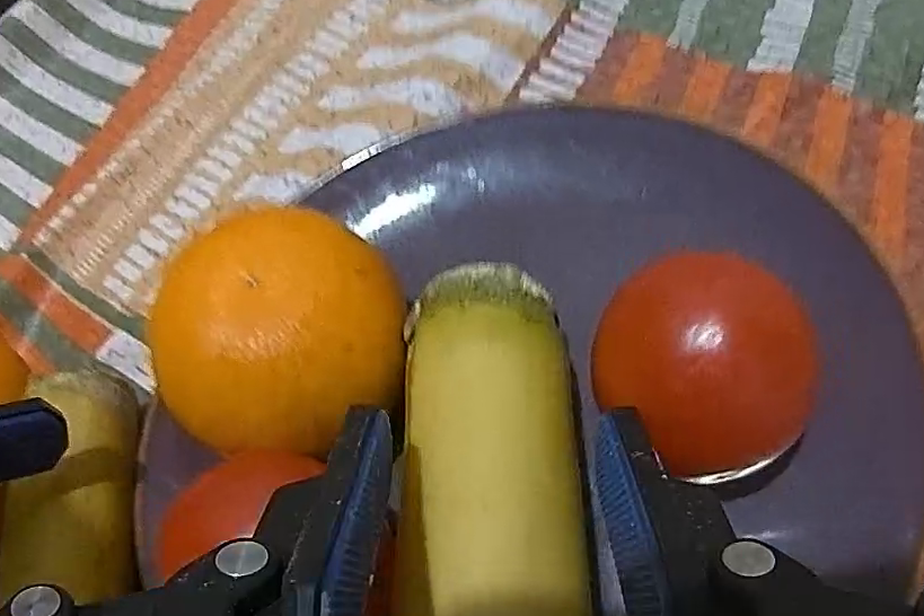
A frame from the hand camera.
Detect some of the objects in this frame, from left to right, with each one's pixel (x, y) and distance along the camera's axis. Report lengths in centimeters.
red tomato: [228, 501]; 12.2 cm
orange fruit: [267, 325]; 14.1 cm
red tomato: [716, 355]; 11.9 cm

